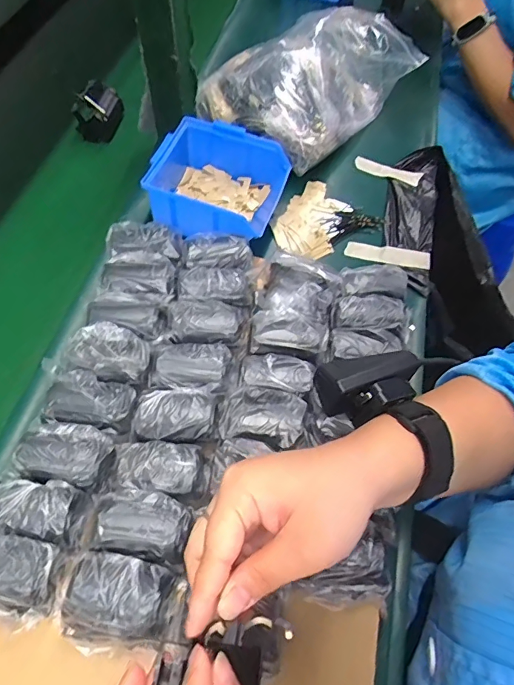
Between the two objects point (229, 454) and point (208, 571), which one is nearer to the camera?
point (208, 571)

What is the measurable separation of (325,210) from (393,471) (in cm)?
38.3

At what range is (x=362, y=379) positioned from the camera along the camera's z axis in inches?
11.59

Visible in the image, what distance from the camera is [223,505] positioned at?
23.4cm

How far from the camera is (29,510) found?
32.3 centimetres

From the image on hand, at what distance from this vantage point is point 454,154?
2.867ft

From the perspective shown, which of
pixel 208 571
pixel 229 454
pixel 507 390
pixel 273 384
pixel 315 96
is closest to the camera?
pixel 208 571

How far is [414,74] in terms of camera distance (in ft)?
2.038

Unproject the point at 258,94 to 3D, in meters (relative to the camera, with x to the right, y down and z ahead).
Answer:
(0.002, -0.300, 0.545)

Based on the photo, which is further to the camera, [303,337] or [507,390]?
[303,337]

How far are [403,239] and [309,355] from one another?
0.228m

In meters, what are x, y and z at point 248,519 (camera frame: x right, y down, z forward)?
(-0.005, 0.092, 0.233)

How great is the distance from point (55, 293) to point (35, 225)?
0.340ft

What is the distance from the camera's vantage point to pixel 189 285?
1.423 ft

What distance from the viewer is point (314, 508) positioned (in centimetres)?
23.3

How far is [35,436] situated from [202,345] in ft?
0.494

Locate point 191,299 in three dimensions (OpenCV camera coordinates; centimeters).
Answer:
(-6.3, -4.2, 43.3)

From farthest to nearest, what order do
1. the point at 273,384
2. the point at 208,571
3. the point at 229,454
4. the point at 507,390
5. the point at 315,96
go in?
the point at 315,96, the point at 273,384, the point at 229,454, the point at 507,390, the point at 208,571

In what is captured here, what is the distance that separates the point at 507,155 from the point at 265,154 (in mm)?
555

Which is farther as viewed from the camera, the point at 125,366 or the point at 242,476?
the point at 125,366

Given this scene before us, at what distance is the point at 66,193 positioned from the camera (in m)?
0.559

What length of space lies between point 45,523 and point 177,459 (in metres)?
0.101

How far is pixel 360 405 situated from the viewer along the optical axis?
29.4cm
